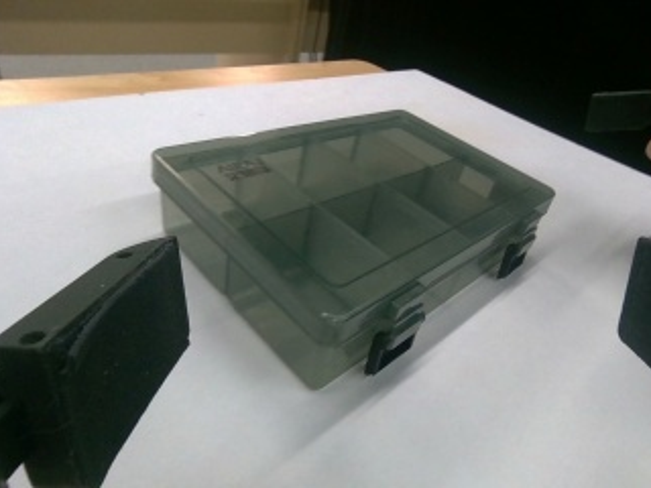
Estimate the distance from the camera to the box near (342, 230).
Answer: around 19.9 cm
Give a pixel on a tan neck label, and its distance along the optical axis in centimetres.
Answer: not in view
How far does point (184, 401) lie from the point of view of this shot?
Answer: around 16.8 cm
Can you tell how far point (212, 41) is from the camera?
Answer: around 161.3 cm
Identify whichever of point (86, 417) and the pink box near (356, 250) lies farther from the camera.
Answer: no pink box visible
